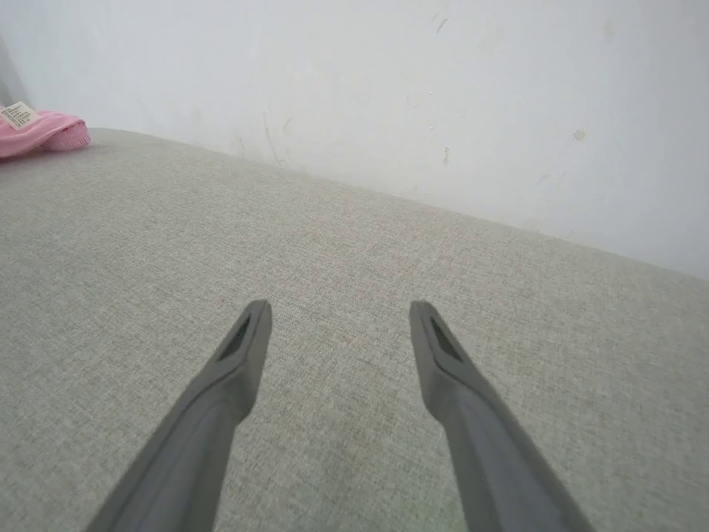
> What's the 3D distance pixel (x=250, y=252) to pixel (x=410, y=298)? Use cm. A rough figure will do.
10cm
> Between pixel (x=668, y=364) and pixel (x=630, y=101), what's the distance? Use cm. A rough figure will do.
26cm
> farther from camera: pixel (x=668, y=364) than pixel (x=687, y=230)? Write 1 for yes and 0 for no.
0
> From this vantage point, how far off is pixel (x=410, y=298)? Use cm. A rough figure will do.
19cm
